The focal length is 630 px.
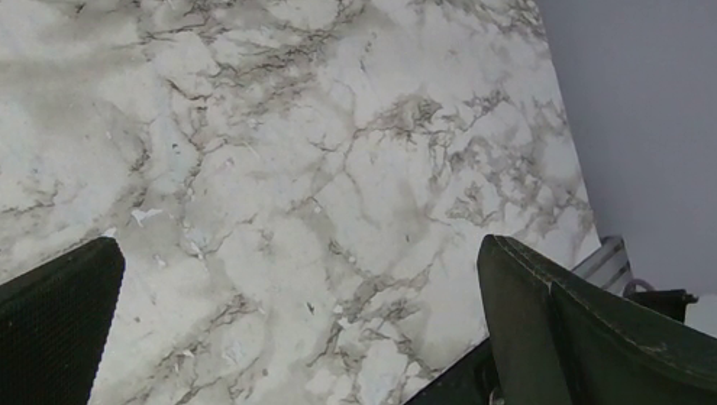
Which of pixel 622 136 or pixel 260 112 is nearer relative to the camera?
pixel 260 112

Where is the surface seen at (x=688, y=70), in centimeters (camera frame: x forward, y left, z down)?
(74.8, -38.9, -15.7)

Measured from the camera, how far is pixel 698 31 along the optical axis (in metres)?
0.733

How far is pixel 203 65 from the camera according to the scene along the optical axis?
1.203ft

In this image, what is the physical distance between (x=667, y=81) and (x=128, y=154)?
673 millimetres

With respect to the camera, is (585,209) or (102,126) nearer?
(102,126)

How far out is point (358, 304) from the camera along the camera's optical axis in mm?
439

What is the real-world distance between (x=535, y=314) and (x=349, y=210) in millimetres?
335

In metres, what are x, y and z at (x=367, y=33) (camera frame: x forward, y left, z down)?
(0.500, -0.006, -0.136)

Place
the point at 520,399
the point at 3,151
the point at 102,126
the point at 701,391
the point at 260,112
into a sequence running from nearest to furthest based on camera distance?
the point at 701,391
the point at 520,399
the point at 3,151
the point at 102,126
the point at 260,112

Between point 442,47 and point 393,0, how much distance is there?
0.076 metres

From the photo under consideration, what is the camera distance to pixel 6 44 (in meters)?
0.279

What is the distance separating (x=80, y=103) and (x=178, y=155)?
0.199 feet

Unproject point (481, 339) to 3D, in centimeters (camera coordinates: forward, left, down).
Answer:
(55.5, -10.6, 11.8)

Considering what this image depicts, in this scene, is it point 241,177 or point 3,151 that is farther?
point 241,177

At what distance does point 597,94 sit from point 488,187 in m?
0.301

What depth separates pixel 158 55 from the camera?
1.127 feet

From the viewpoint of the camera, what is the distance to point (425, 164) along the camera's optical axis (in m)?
0.534

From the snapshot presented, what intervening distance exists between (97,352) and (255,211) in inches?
9.74

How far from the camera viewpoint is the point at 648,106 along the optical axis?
2.572 ft

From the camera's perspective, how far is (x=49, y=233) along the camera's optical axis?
283 mm

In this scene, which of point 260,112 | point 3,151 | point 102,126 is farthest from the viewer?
point 260,112

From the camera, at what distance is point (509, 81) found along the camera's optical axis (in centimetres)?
68.6
